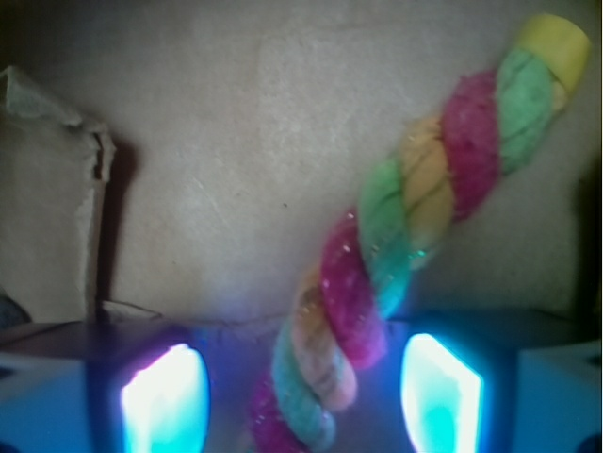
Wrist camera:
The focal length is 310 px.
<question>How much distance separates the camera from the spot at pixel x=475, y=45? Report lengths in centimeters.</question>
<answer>5.3 centimeters</answer>
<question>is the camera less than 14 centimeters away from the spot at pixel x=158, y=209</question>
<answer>yes</answer>
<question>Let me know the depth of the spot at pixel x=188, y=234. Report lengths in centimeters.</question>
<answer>6.5 centimeters</answer>
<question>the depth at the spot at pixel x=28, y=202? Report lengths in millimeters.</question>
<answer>69 millimeters</answer>
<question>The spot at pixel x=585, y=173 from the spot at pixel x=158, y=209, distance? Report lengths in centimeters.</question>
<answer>8.4 centimeters</answer>
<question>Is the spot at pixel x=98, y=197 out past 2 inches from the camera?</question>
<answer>yes</answer>
